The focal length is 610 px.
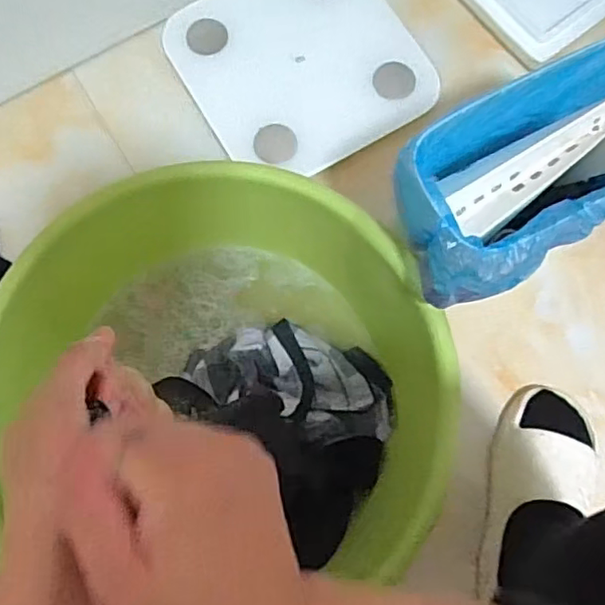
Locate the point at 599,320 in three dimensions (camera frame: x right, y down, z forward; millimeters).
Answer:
(369, 22, 765)

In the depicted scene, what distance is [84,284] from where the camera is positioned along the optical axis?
0.663 meters

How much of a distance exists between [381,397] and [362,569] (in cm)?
19.3

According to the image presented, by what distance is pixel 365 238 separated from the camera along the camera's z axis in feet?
2.007

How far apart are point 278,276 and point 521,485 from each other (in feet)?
1.168

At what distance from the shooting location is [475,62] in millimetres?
833

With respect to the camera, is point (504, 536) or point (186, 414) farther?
point (504, 536)

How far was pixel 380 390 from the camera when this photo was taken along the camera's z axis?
706 millimetres

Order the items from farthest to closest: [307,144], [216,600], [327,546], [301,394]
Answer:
[307,144]
[301,394]
[327,546]
[216,600]

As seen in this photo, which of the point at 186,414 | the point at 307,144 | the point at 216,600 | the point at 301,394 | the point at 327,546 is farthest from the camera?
the point at 307,144

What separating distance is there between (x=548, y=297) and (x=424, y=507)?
33.7 cm

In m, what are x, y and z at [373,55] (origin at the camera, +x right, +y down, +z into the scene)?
(0.093, -0.325, 0.799)

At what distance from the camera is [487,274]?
50.9cm

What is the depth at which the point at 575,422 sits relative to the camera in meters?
0.703

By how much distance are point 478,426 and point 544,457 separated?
0.088 metres

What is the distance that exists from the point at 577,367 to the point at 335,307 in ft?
0.993

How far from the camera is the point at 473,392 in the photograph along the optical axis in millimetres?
732

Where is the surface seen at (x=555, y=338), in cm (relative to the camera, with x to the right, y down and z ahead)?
(30.8, 4.3, 75.4)

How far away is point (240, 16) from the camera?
81.3 centimetres

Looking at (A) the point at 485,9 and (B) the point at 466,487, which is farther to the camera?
(A) the point at 485,9

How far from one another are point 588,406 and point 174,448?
636 millimetres

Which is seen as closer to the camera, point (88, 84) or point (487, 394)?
point (487, 394)

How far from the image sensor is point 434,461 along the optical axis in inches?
22.42
